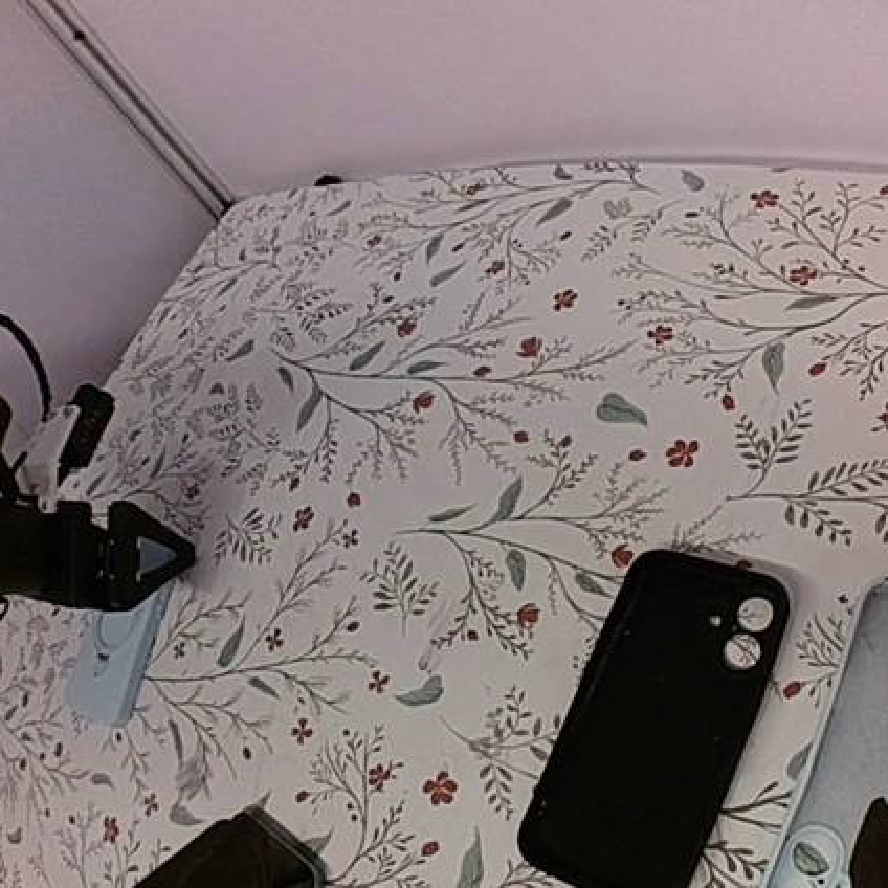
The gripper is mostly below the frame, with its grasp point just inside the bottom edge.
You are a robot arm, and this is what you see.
**Am I, at my fingertips, closer than 400 mm to the black case located at (662, 725)? Format: JSON**
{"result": true}

